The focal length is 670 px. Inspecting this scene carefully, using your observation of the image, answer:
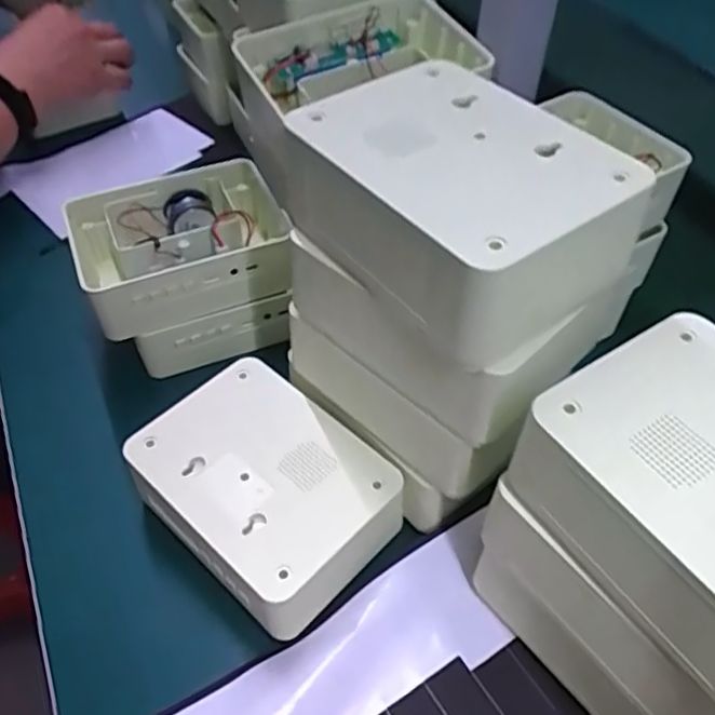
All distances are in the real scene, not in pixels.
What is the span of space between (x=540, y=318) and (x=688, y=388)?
6.5 centimetres

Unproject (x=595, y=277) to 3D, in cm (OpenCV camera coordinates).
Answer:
(10.2, -3.4, 28.5)

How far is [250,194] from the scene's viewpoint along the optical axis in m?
0.510

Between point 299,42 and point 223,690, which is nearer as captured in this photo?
point 223,690

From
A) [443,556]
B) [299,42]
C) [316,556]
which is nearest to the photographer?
[316,556]

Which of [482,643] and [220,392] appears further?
[220,392]

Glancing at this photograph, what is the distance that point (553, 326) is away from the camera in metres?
0.292

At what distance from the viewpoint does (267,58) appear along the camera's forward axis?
442 millimetres

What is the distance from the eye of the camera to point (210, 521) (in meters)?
0.356

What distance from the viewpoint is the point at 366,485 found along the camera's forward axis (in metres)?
0.371

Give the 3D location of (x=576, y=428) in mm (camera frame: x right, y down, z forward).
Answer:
(85, 28, 261)

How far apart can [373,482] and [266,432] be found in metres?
0.070

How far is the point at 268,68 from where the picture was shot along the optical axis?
0.433m

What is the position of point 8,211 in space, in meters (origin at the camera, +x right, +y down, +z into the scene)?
(-0.329, -0.138, 0.629)

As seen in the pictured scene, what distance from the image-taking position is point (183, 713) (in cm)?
34.3

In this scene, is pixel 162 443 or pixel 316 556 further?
pixel 162 443

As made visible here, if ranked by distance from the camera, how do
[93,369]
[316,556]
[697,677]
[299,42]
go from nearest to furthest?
[697,677], [316,556], [299,42], [93,369]

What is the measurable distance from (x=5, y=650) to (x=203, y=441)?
0.879m

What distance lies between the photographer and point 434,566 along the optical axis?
1.269 ft

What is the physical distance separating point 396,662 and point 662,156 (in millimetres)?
348

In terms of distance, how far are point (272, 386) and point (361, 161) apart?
0.167 metres

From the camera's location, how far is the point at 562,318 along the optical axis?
0.293 meters

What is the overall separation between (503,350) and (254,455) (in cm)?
16.8
